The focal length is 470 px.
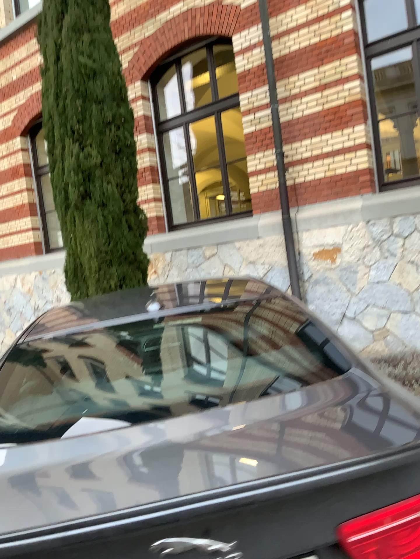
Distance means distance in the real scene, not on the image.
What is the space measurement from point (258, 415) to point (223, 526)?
354 millimetres

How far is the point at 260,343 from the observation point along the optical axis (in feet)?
5.67

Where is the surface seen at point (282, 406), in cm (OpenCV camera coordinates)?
(20, 36, 125)

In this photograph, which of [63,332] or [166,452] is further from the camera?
[63,332]

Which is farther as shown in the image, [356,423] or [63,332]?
[63,332]

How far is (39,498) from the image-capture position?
3.21 feet

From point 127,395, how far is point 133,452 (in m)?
0.33

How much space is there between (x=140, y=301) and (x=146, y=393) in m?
0.62

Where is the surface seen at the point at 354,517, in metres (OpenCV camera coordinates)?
(0.29, 0.49, 0.94)

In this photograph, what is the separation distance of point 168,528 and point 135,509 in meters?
0.07

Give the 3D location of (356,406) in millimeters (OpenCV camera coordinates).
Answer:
(393, 354, 1241)

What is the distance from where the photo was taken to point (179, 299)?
1893 millimetres

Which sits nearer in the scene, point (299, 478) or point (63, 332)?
point (299, 478)

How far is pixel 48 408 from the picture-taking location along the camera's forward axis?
1.45 m

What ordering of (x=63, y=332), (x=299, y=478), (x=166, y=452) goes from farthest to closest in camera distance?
(x=63, y=332), (x=166, y=452), (x=299, y=478)

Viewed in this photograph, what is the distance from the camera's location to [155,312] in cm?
186

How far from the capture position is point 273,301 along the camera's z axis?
6.12 ft

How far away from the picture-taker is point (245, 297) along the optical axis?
6.15ft

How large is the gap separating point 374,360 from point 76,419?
11.7 ft

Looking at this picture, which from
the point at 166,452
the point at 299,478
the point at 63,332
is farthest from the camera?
the point at 63,332

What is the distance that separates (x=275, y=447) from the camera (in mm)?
1042

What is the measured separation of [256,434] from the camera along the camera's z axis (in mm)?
1084

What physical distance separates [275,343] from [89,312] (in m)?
0.80
